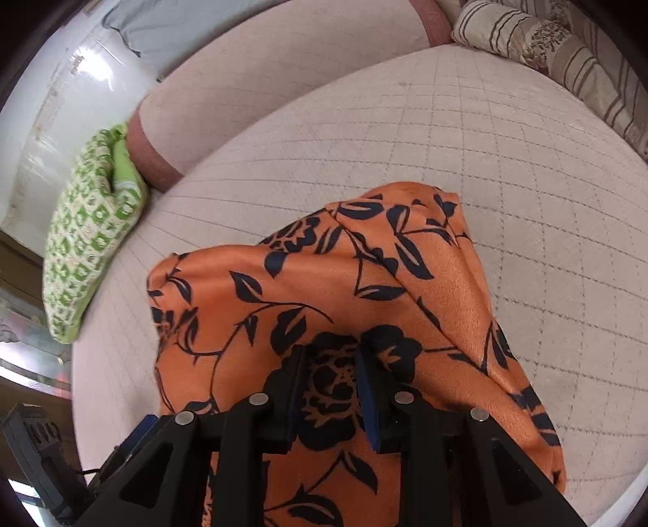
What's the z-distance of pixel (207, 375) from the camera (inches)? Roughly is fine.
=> 5 in
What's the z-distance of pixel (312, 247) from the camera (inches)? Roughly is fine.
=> 5 in
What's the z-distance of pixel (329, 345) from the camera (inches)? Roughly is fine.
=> 4 in
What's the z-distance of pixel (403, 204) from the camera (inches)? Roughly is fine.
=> 5 in
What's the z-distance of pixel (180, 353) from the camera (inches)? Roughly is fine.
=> 5 in
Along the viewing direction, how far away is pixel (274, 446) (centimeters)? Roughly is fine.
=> 6 cm
